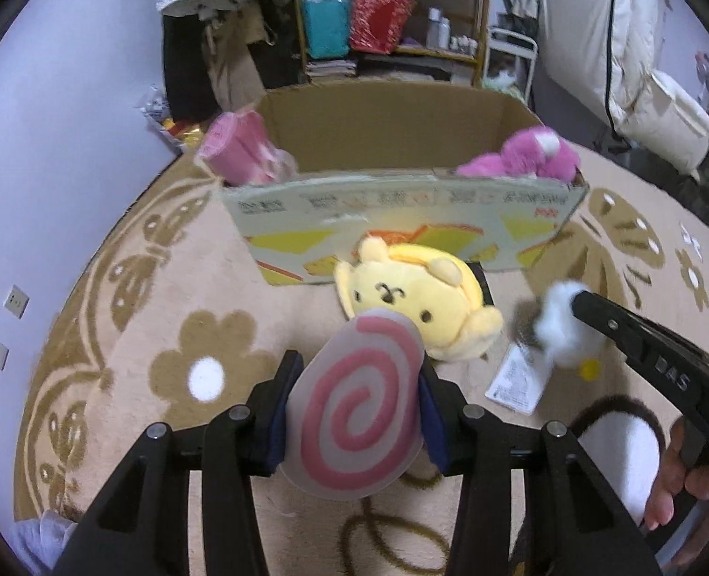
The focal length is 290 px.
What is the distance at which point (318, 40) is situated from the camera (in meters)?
0.76

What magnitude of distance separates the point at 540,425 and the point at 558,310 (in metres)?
0.09

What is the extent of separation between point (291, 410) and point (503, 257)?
8.14 inches

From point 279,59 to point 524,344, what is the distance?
129.7 centimetres

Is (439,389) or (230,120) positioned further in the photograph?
(230,120)

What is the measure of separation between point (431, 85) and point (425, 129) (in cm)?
5.2

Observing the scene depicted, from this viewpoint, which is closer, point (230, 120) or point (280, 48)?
point (230, 120)

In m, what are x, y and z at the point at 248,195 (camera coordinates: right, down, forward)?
(-0.058, -0.050, 0.144)

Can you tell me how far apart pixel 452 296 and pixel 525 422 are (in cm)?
12.2

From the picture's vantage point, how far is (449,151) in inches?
11.03

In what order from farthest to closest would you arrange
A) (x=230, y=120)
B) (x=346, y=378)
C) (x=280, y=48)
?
(x=280, y=48) > (x=230, y=120) > (x=346, y=378)

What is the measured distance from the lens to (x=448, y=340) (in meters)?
0.16

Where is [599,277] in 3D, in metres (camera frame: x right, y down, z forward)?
(0.270, -0.010, 0.232)

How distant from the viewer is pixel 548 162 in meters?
0.15

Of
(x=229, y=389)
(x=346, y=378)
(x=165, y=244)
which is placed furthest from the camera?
(x=165, y=244)

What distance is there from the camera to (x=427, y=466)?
0.527ft

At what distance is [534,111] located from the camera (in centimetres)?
101.5

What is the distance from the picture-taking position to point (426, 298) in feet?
0.51

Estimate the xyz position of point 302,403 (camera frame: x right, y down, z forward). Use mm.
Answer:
(-17, 38, 90)

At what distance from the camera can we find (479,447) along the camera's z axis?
61mm

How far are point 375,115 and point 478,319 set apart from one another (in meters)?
0.21

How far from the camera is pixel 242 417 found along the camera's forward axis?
74 mm

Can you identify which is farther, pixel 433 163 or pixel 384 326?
pixel 433 163
